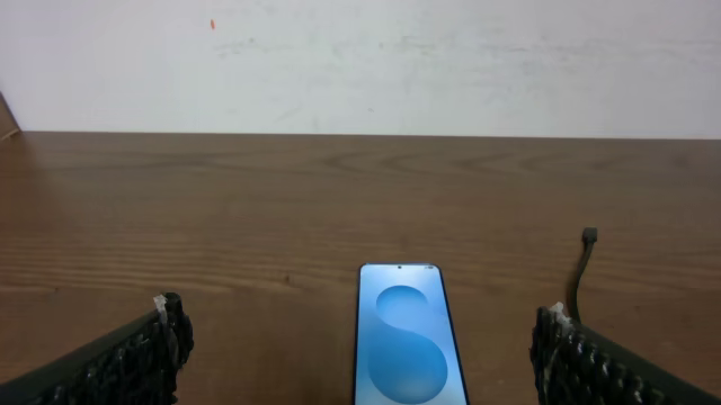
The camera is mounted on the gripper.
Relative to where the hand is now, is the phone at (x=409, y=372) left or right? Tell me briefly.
Right for the phone at (x=409, y=372).

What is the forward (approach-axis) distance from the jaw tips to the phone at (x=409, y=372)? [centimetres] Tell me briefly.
About 10.2 cm along the axis.

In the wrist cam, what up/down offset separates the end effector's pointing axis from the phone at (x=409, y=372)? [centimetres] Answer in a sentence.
Nudge it 14.2 cm down.

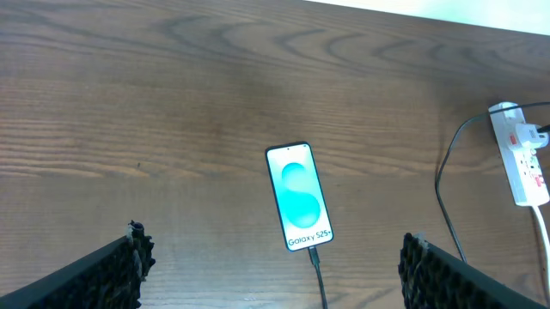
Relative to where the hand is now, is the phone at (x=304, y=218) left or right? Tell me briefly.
Right for the phone at (x=304, y=218).

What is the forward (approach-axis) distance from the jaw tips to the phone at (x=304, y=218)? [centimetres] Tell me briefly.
About 26.3 cm along the axis.

